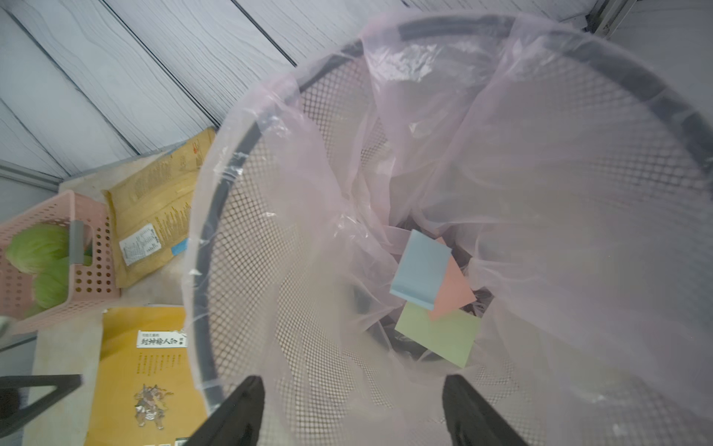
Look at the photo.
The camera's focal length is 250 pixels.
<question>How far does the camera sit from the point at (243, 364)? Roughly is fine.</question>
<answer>About 5 in.</answer>
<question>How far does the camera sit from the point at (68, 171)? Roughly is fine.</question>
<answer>About 23 in.</answer>
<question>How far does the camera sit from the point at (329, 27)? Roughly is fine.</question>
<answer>About 14 in.</answer>
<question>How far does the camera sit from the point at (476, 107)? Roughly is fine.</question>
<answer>About 6 in.</answer>
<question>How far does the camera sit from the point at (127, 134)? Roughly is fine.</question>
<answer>About 21 in.</answer>
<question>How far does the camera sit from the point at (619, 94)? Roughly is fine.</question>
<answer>About 4 in.</answer>
